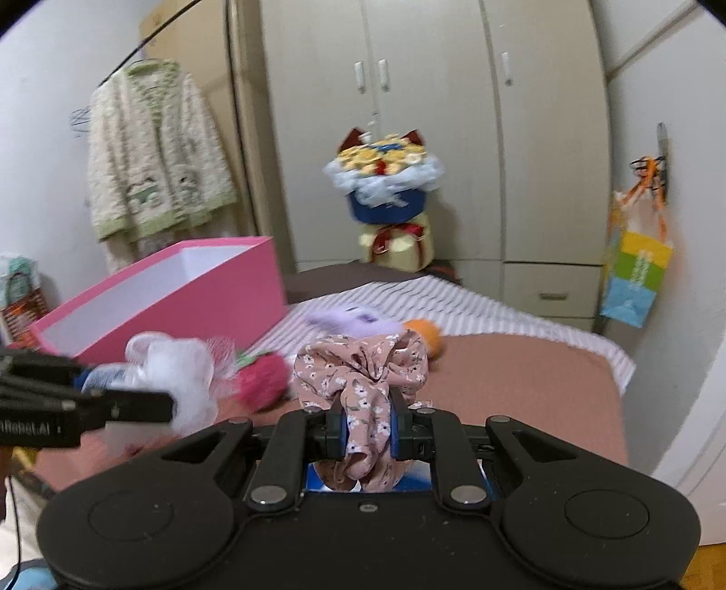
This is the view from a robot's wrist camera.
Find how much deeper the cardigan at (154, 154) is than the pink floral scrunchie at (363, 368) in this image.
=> about 734 millimetres
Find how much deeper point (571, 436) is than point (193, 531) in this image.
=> about 185 millimetres
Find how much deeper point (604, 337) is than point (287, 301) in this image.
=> about 451 millimetres
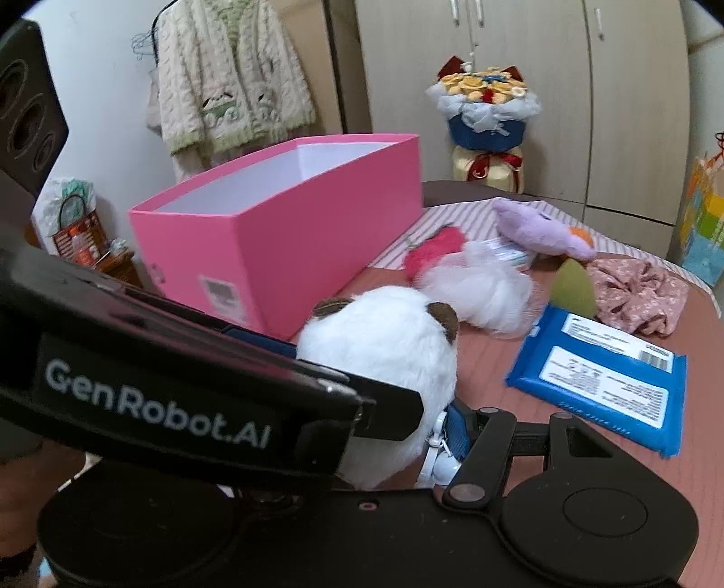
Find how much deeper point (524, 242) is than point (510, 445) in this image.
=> about 203 millimetres
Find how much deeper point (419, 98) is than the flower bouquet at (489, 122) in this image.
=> about 257 millimetres
